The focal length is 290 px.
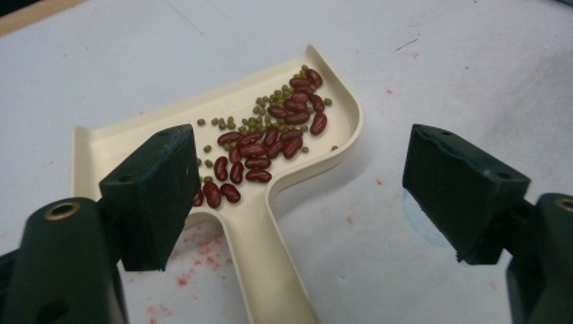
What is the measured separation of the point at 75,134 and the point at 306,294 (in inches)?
7.44

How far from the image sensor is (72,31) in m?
0.291

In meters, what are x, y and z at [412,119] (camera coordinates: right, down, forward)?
(0.082, -0.028, 0.190)

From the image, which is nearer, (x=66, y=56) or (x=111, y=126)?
(x=111, y=126)

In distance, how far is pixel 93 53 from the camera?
0.878ft

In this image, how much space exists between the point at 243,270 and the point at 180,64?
0.592ft

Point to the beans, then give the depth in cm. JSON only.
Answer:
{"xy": [264, 145], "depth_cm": 18.8}

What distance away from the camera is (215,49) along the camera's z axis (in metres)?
0.251

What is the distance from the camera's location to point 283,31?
25.4cm

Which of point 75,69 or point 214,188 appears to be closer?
point 214,188

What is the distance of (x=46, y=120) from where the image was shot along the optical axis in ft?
0.744

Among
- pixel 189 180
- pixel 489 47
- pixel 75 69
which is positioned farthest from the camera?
pixel 75 69

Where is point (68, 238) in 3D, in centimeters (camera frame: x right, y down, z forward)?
(-4.5, 1.6, 6.0)

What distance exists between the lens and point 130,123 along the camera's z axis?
21.4 centimetres

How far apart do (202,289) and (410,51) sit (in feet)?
0.712

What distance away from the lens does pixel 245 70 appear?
23.3cm

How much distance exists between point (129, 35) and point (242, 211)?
222 millimetres

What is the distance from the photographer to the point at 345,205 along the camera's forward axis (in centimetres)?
16.3
